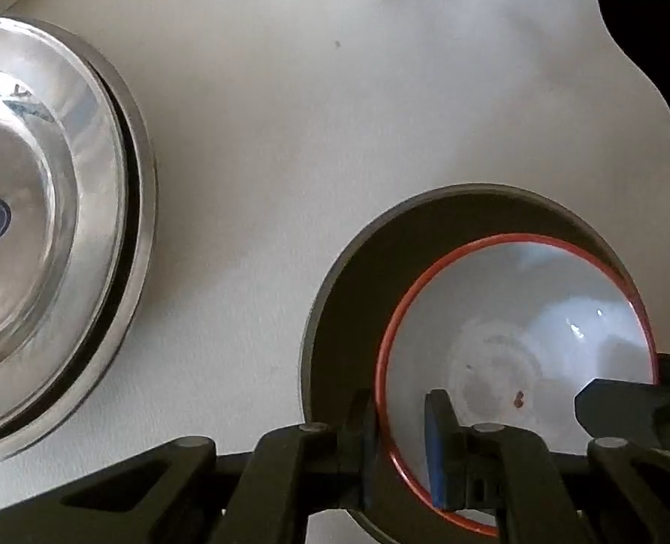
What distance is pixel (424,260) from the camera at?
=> 16.6 centimeters
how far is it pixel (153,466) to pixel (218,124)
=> 16.4 centimeters
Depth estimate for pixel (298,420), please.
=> 20.8 centimeters
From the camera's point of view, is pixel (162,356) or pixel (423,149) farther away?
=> Pixel (423,149)
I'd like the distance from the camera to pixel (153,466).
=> 9.2 centimeters
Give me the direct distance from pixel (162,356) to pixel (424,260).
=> 10.5 centimeters
